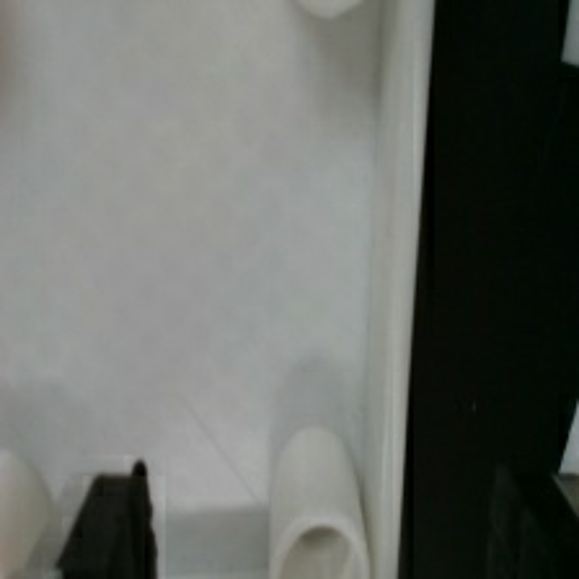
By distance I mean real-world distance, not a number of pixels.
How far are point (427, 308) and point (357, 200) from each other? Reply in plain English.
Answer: ~0.036 metres
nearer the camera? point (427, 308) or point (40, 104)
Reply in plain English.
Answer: Looks like point (40, 104).
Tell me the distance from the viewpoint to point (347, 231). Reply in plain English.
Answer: Around 0.137 metres.
